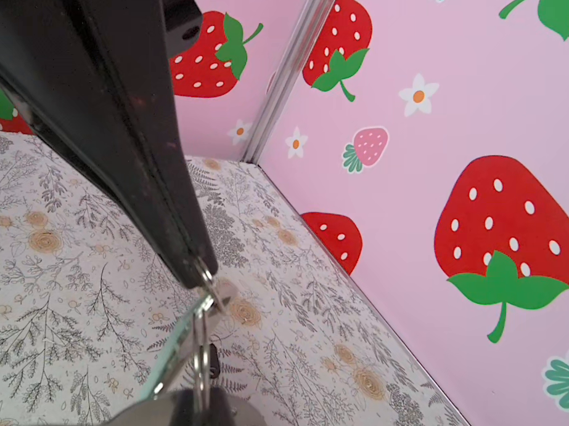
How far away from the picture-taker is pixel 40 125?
0.116m

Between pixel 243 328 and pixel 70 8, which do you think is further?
pixel 243 328

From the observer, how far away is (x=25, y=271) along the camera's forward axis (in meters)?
0.418

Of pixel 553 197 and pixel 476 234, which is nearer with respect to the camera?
pixel 553 197

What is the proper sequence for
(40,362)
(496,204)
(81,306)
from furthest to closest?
(496,204)
(81,306)
(40,362)

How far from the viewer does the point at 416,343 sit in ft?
2.265

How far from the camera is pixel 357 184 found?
2.555 feet

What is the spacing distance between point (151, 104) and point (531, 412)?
24.93 inches

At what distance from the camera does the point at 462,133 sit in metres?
0.654

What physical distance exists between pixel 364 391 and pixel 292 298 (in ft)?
0.464

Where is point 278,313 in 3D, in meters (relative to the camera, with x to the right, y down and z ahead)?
(-0.014, 0.126, 0.580)

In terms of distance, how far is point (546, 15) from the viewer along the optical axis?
1.904ft

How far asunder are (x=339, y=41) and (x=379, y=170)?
0.255 metres

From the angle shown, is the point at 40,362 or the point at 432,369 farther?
the point at 432,369

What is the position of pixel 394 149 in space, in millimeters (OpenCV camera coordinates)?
(173, -101, 729)

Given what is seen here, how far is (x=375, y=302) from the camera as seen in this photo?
2.441 feet

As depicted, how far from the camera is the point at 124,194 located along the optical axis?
0.097 metres

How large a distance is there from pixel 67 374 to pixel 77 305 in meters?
0.079

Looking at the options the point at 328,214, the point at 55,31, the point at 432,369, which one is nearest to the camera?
the point at 55,31

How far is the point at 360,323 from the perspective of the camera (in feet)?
2.147

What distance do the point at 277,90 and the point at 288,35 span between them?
0.353 ft

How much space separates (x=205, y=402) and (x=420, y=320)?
0.646m

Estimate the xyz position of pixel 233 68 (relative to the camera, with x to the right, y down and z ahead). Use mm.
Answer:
(-108, -279, 828)
